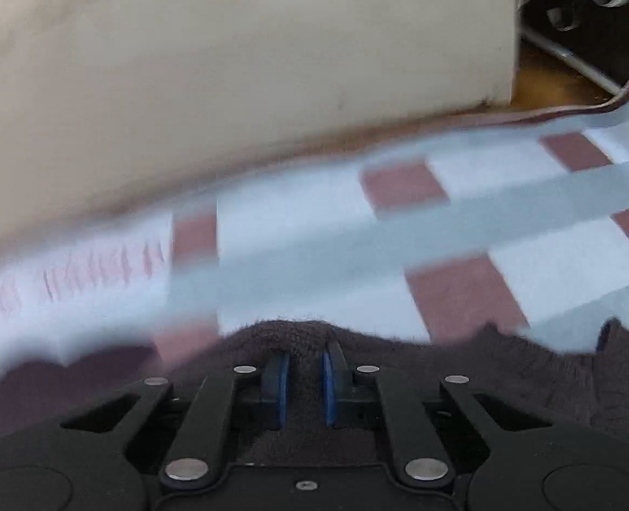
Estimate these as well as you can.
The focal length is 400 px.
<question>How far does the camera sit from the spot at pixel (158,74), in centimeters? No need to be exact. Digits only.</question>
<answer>31</answer>
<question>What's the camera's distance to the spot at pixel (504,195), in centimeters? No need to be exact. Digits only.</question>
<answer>29</answer>
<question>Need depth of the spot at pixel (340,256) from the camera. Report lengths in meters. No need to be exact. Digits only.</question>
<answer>0.28</answer>
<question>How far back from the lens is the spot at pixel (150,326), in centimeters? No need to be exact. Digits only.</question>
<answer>26</answer>
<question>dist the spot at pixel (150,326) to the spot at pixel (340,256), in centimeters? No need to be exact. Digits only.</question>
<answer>14</answer>
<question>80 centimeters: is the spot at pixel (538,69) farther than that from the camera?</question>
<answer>no</answer>
